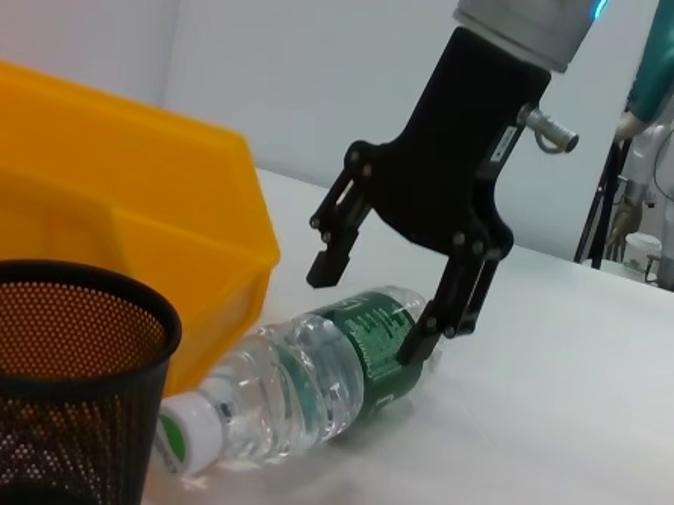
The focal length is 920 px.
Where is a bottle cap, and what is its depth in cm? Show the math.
Position in the image: (188, 443)
Edge pixels: (183, 475), (197, 391)
Apparent span = √((197 - 183)² + (475 - 391)²) = 85 px
Physical span ≈ 3.3 cm
Depth = focal length · physical span / apparent span = 920 · 3.3 / 85 = 35.7 cm
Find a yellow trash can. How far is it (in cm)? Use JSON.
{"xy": [50, 203], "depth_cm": 37.1}
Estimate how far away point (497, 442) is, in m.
0.492
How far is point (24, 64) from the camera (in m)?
0.619
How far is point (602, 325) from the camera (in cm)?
68.1
